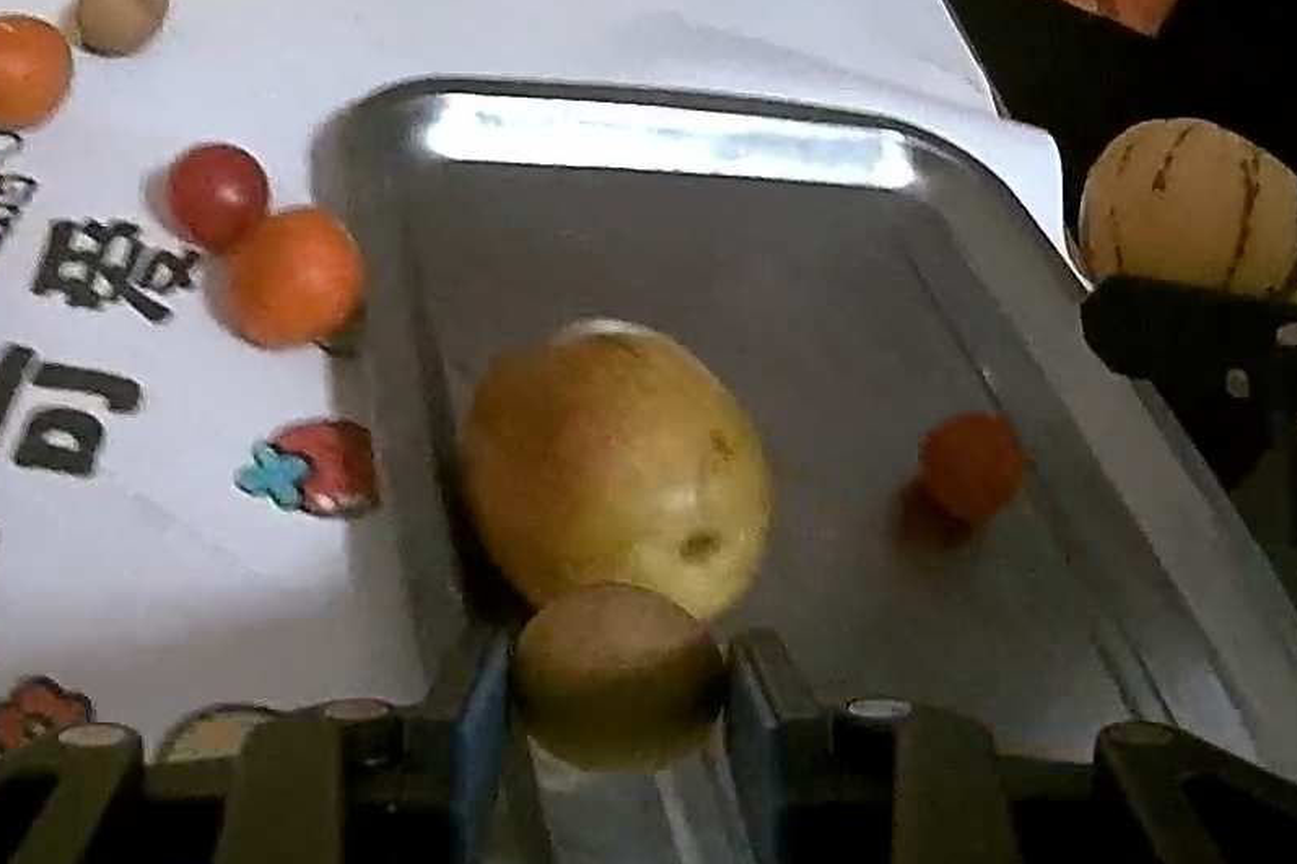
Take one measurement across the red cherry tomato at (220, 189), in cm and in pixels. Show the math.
Real span ≈ 2.3 cm
Edge pixels: (180, 229), (252, 158)
Apparent span = √((252 − 180)² + (229 − 158)²) = 101 px
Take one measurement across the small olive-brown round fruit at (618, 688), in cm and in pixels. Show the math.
Real span ≈ 2.5 cm
Edge pixels: (618, 584), (618, 772)
Apparent span = 772 − 584 = 188 px
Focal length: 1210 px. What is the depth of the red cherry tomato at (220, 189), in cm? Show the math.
Depth = focal length × real span / apparent span = 1210 × 2.3 / 101 = 27.6 cm
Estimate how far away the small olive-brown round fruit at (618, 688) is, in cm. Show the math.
Depth = focal length × real span / apparent span = 1210 × 2.5 / 188 = 16.1 cm
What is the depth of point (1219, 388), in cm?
18.3
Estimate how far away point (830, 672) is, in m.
0.235
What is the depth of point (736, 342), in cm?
30.4
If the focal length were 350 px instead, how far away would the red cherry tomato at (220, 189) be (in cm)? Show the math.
Depth = focal length × real span / apparent span = 350 × 2.3 / 101 = 8.0 cm
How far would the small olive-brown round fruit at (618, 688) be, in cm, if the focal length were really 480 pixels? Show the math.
Depth = focal length × real span / apparent span = 480 × 2.5 / 188 = 6.4 cm
